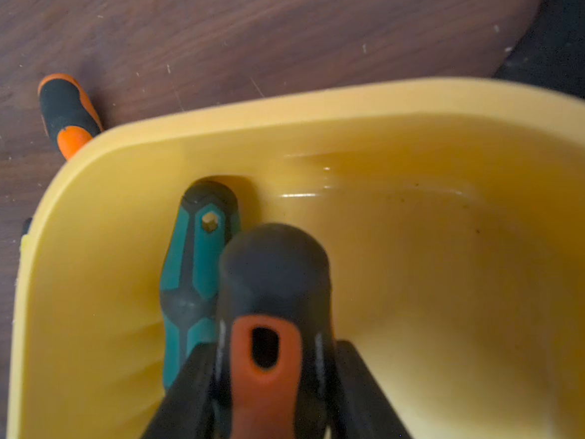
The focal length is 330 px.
Left or right: which way must the jaws travel to line up with the green screwdriver seen at (193,280)?
left
Robot self-check: advance 2 in in gripper direction; still short of the green screwdriver seen at (193,280)? Answer yes or no.
No.
